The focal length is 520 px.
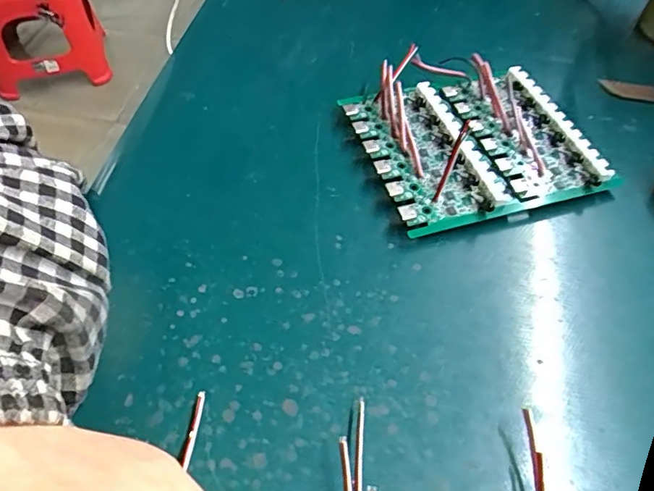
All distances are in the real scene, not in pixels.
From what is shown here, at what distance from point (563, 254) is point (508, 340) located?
5.7 centimetres

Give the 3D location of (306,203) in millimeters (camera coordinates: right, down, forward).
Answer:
(-11, -22, 272)

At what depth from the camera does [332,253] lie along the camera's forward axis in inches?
9.91

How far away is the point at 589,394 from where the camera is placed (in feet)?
0.703

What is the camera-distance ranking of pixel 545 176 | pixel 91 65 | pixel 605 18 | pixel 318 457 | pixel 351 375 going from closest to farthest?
pixel 318 457
pixel 351 375
pixel 545 176
pixel 605 18
pixel 91 65

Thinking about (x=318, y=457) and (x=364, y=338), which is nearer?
(x=318, y=457)

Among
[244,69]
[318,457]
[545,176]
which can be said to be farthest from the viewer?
[244,69]

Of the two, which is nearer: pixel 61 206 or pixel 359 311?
pixel 61 206

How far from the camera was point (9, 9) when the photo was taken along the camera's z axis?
126.0cm

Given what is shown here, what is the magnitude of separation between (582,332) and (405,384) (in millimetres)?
84

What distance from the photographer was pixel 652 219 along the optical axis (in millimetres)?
275

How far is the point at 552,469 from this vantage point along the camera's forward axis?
196mm

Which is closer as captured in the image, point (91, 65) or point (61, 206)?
point (61, 206)

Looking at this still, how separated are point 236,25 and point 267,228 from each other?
18.4cm

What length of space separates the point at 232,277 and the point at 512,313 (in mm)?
128

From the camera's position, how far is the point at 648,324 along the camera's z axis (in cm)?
23.4

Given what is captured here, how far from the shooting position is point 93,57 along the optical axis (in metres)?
1.370

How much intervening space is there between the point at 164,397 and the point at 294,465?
58 mm

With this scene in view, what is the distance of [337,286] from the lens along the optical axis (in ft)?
0.793

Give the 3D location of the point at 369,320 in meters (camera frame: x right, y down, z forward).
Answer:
(0.019, 0.033, 0.231)

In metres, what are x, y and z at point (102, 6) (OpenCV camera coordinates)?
(-0.755, -0.801, 1.761)

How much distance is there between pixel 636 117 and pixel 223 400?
28.7cm

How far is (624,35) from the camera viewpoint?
37.2 centimetres
